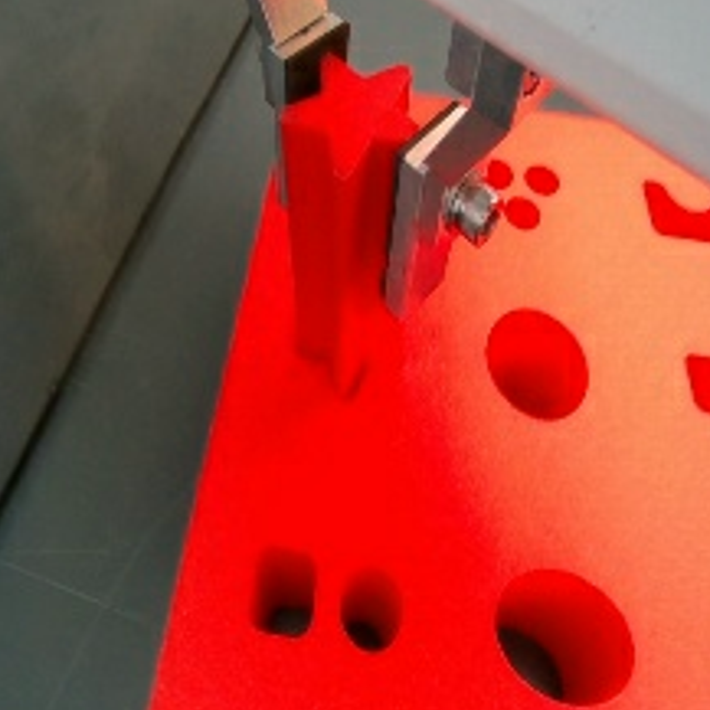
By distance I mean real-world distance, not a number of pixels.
Question: How far do you reckon the spot at pixel [250, 80] is from the spot at pixel [410, 636]?
Answer: ~28.2 cm.

Question: I'm wondering how far the spot at pixel [616, 309] is from the spot at pixel [161, 387].
Answer: ~19.0 cm.

Question: Depth of the spot at pixel [616, 309] from the viewer?
Answer: ~19.8 cm.

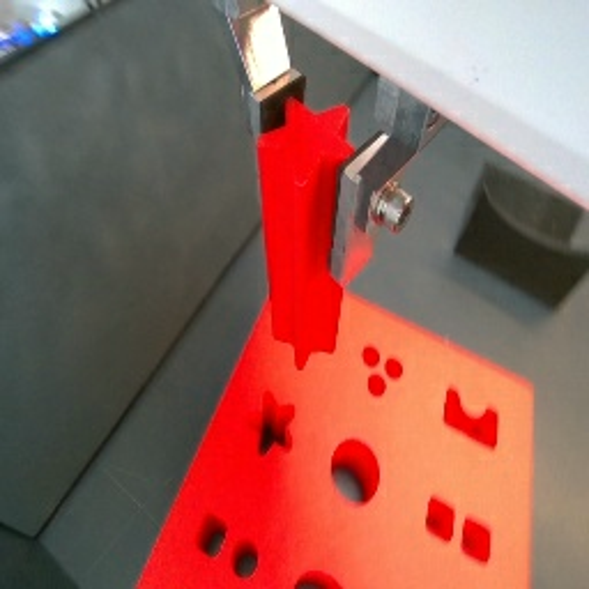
Question: How far do you reckon the spot at pixel [254, 546] is from the spot at pixel [304, 228]?
Answer: ~18.3 cm.

Question: I'm wondering how far the spot at pixel [534, 120] is from the spot at pixel [261, 424].
Answer: ~24.9 cm.

Question: Depth of the spot at pixel [261, 424] from the viewer?
Answer: ~28.1 cm.

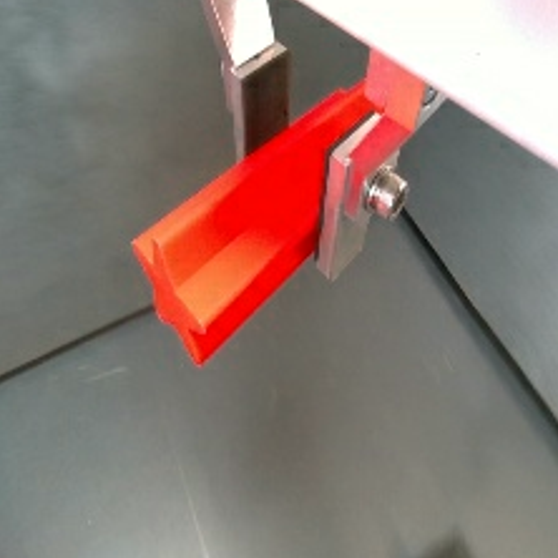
Question: How far do you reckon the spot at pixel [64, 56] is from the spot at pixel [395, 468]?
Answer: ~31.0 cm.

Question: I'm wondering how far the spot at pixel [375, 302] is from the spot at pixel [36, 275].
Answer: ~26.0 cm.

Question: Depth of the spot at pixel [375, 302] from the viewer?
Answer: ~33.1 cm.

